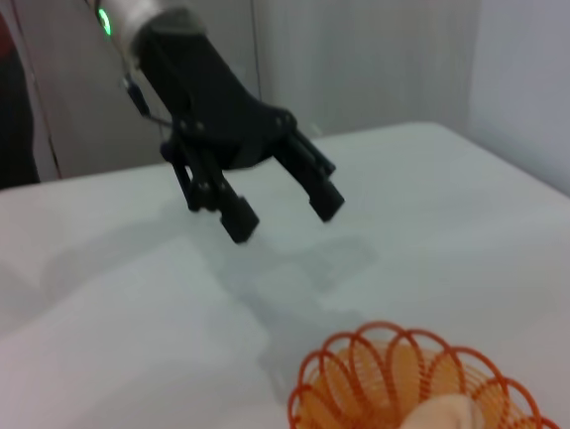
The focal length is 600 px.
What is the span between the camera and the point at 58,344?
479mm

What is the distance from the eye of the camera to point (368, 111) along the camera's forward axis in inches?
50.19

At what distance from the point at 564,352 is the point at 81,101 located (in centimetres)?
186.0

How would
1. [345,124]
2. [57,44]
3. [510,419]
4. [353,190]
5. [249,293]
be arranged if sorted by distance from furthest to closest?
[57,44]
[345,124]
[353,190]
[249,293]
[510,419]

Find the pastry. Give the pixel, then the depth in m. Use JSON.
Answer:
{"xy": [443, 425], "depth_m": 0.310}

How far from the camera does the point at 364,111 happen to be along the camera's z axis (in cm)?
129.5

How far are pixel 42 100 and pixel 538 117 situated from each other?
1.69 meters

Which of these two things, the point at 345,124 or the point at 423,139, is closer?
the point at 423,139

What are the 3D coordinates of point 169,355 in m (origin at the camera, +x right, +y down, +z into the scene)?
(-0.089, 0.108, 0.465)

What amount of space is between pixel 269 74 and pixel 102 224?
146.7 cm

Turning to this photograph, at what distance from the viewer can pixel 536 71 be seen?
2.333 ft

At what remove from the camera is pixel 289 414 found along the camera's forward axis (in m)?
0.32

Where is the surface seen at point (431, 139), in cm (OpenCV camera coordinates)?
(20.6, -10.5, 84.4)

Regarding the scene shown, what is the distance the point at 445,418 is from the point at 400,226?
0.33 meters

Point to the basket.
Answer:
(418, 394)

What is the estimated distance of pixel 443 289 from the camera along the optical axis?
1.748 feet

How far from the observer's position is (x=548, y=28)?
2.233ft

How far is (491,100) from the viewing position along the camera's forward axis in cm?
80.4

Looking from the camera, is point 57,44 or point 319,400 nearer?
point 319,400
